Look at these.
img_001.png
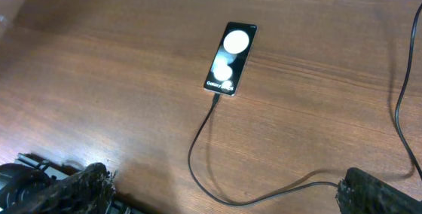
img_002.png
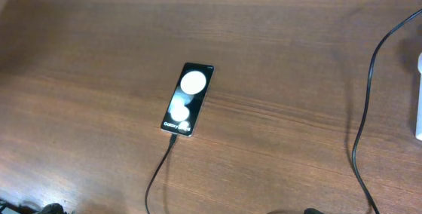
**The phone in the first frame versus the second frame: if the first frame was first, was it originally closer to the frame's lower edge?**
no

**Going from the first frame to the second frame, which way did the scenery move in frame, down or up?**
down

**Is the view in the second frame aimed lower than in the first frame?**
no

